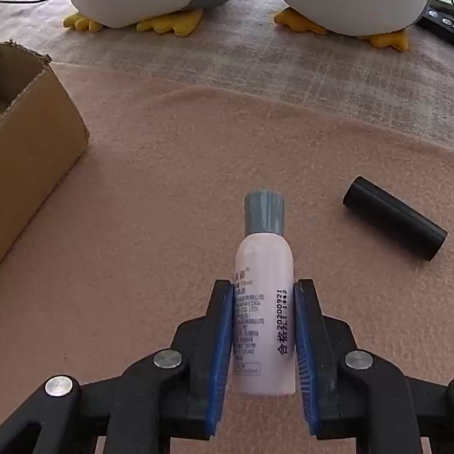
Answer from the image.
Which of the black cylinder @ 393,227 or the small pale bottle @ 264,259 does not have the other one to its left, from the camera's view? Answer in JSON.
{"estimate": "the small pale bottle"}
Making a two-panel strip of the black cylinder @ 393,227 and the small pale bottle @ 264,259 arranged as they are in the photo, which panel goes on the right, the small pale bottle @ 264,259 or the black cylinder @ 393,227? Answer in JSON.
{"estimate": "the black cylinder"}
